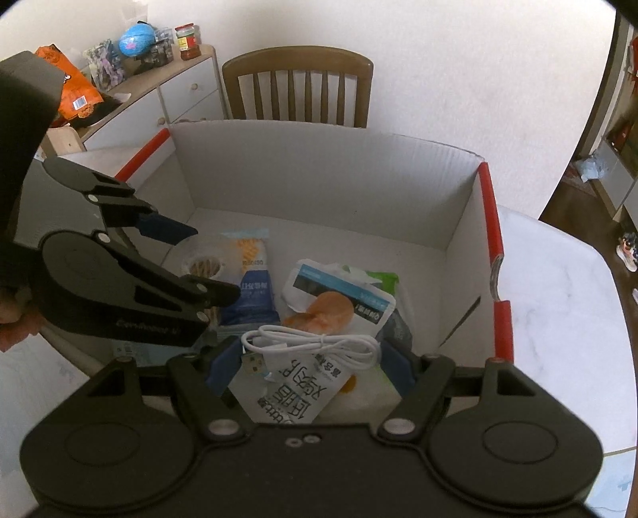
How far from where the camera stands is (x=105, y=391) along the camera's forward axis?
0.066 m

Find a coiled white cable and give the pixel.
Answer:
(311,344)

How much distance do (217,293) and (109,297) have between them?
0.287ft

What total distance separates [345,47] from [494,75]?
45.8cm

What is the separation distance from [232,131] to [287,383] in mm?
204

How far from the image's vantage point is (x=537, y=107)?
62.0cm

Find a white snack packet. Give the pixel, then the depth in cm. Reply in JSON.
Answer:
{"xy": [367, 325], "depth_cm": 18.1}

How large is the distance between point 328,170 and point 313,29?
787 mm

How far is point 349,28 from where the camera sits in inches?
25.62

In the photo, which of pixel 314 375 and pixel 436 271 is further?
pixel 436 271

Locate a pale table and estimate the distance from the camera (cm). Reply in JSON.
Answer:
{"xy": [558, 287], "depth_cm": 24.2}

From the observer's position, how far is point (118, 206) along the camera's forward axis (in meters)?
0.156

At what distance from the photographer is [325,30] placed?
672 millimetres

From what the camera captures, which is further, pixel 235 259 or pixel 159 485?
pixel 235 259

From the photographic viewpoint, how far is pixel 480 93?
0.679 meters

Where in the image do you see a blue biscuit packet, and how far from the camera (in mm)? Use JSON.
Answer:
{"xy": [253, 279], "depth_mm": 233}

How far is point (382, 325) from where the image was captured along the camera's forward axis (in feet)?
0.584

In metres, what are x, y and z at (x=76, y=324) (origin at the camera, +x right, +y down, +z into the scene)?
(-0.090, 0.020, 0.086)

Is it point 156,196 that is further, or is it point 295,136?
point 156,196

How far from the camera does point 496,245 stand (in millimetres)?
143

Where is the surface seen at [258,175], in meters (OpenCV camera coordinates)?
(-0.050, -0.090, 0.262)
